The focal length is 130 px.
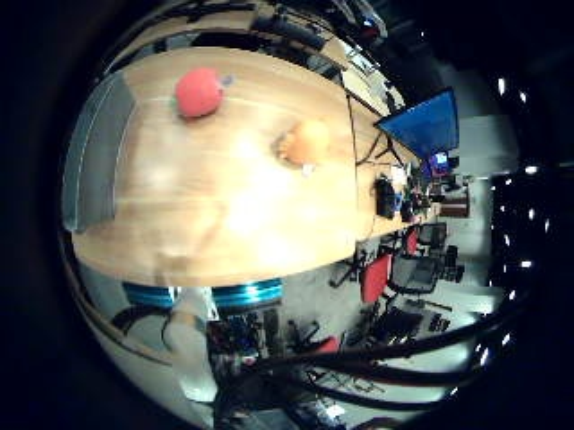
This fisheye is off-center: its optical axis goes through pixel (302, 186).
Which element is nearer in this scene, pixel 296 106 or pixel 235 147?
pixel 235 147

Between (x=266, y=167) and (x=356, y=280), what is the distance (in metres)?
1.796

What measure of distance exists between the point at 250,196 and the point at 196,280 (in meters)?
0.251

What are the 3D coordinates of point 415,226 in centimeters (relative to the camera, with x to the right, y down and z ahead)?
(183.3, 46.8, 168.4)

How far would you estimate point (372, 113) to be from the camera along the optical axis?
700 millimetres

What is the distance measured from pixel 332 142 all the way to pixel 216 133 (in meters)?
0.368

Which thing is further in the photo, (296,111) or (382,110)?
(382,110)

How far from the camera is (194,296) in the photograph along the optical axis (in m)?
0.235

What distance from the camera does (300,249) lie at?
0.372 meters

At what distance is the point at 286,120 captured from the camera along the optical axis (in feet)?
1.206

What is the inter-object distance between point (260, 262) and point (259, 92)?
0.482m

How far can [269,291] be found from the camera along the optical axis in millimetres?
376

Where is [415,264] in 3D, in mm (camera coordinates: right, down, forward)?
(2671, 1552, 2259)

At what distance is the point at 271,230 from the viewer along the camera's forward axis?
335mm

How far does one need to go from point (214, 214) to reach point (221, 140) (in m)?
0.176

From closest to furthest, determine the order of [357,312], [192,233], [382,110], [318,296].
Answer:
1. [192,233]
2. [382,110]
3. [318,296]
4. [357,312]

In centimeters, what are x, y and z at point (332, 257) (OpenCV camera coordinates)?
(11.3, 20.5, 43.0)

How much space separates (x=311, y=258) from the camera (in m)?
0.388

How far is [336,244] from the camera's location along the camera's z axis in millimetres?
439

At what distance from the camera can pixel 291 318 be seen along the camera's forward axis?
1098mm

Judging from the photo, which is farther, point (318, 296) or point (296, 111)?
point (318, 296)

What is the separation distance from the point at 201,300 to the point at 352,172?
63.8 centimetres

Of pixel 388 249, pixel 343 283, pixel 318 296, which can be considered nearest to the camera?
pixel 388 249
